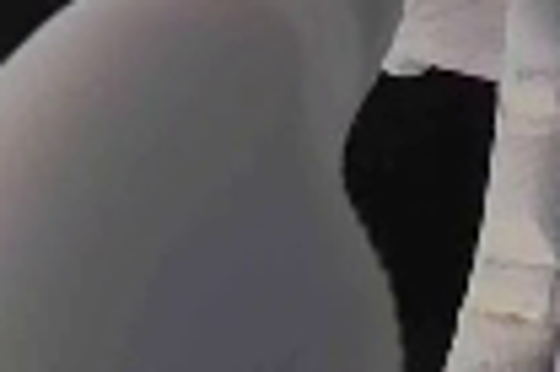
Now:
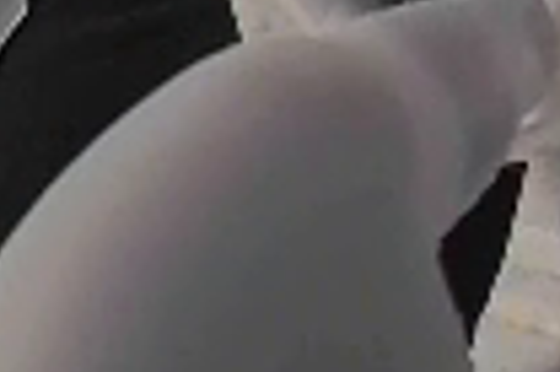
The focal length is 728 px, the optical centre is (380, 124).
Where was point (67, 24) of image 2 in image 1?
out of view
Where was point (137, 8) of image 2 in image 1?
out of view
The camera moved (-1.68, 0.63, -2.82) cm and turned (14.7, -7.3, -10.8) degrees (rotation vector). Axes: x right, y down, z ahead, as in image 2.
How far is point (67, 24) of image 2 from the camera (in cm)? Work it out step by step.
In image 1: out of view, so can't triangulate
Estimated depth ≈ 142.2 cm
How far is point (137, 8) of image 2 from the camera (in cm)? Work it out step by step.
In image 1: out of view, so can't triangulate
Estimated depth ≈ 132.7 cm
